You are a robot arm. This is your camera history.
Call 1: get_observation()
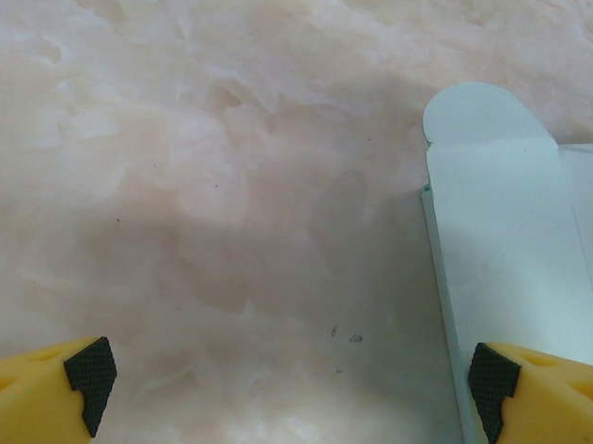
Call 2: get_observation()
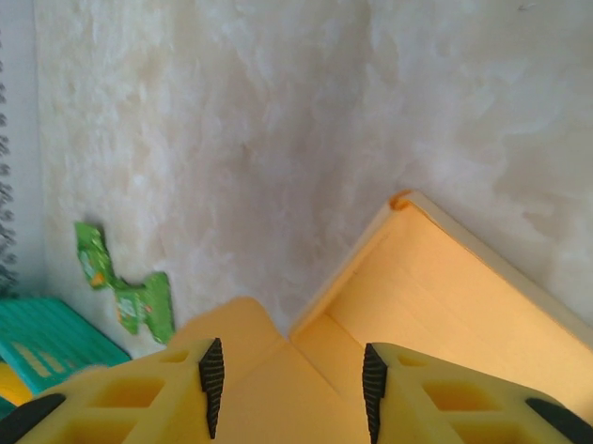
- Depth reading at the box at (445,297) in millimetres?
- 204 millimeters
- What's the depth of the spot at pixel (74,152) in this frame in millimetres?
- 412 millimeters
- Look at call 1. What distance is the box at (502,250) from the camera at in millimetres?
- 103 millimeters
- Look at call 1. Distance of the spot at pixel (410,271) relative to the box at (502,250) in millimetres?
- 57 millimeters
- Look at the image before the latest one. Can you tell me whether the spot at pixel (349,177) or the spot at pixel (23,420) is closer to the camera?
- the spot at pixel (23,420)
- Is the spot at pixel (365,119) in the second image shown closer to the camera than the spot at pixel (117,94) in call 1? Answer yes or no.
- no
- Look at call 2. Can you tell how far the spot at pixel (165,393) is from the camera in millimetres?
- 64 millimeters
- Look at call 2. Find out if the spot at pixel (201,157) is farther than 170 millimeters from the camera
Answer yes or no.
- yes
